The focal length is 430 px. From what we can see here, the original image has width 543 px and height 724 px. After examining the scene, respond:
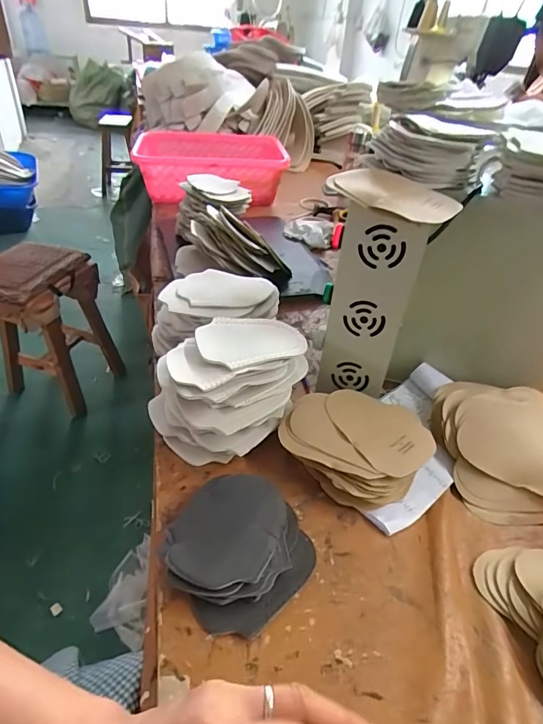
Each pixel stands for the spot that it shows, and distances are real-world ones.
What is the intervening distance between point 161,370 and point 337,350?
0.722 ft

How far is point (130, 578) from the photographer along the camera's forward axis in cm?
102.2

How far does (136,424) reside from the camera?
141.6 centimetres

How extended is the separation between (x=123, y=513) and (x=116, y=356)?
0.62 metres

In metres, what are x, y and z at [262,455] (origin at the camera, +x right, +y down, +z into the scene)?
(-0.011, 0.113, 0.521)

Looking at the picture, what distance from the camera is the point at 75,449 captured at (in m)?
1.35

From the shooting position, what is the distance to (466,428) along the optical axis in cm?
50.8

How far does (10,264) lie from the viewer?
1254mm

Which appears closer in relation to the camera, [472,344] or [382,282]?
[382,282]

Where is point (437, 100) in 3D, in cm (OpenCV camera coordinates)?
(24.5, -38.6, 64.0)

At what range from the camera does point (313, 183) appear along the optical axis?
1.41m

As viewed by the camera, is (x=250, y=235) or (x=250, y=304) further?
(x=250, y=235)

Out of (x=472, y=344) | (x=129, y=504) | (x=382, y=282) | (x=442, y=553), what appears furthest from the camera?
(x=129, y=504)

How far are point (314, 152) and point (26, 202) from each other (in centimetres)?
157.8

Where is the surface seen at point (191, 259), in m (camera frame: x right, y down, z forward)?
(-0.152, -0.194, 0.818)

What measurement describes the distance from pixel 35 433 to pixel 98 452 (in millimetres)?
226

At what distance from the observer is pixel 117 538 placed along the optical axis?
3.820ft

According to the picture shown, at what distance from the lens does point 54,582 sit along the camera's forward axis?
3.574 feet

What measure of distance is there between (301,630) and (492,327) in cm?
41.7

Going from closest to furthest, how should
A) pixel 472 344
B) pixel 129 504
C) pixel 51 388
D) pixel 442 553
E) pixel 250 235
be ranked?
1. pixel 442 553
2. pixel 472 344
3. pixel 250 235
4. pixel 129 504
5. pixel 51 388

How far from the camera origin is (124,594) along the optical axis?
1.00 m

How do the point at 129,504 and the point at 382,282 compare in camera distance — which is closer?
the point at 382,282

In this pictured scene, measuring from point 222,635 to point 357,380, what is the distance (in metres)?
0.33
